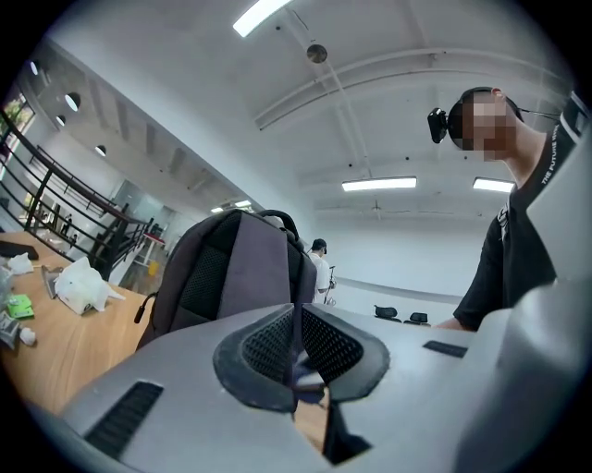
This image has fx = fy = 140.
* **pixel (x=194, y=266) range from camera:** 146 mm
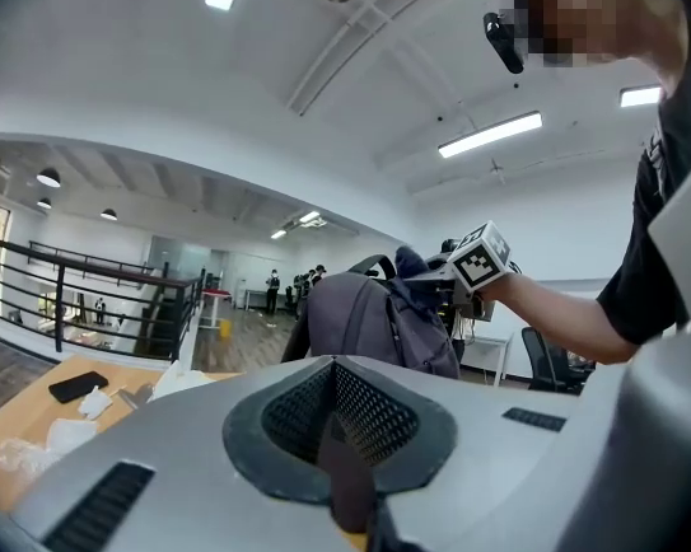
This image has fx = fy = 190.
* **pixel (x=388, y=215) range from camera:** 3238 mm
